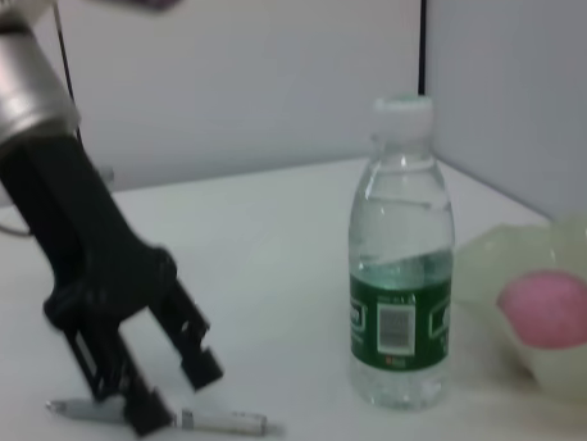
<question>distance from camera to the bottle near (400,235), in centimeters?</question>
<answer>42.2 centimeters.</answer>
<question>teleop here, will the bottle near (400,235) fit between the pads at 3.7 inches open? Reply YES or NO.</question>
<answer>YES.</answer>
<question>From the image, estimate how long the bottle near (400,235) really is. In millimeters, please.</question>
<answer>183 millimeters.</answer>
